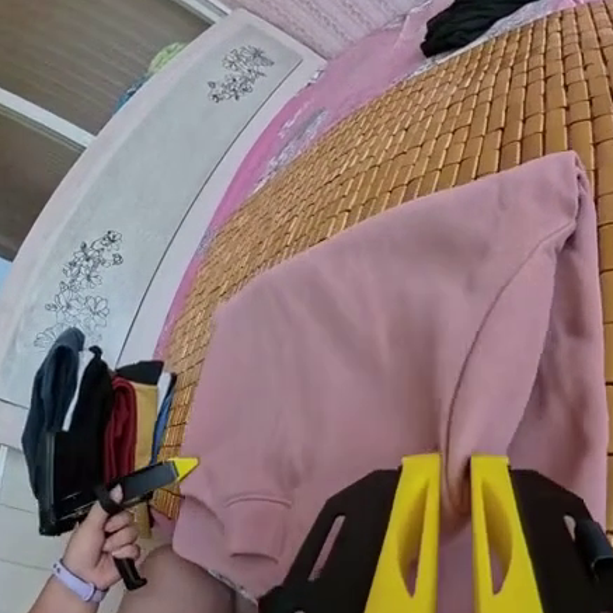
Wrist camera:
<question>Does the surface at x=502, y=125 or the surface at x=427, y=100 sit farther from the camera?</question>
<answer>The surface at x=427, y=100</answer>
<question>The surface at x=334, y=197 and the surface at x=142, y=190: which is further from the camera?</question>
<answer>The surface at x=142, y=190</answer>
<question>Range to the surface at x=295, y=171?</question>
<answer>96.9 cm</answer>
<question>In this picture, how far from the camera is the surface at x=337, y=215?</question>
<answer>59.1 cm</answer>
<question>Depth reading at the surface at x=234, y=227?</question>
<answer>114.4 cm</answer>
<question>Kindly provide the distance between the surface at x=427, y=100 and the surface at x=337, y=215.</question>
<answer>25.0 cm</answer>
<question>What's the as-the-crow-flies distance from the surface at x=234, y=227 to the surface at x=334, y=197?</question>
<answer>56.1 cm</answer>
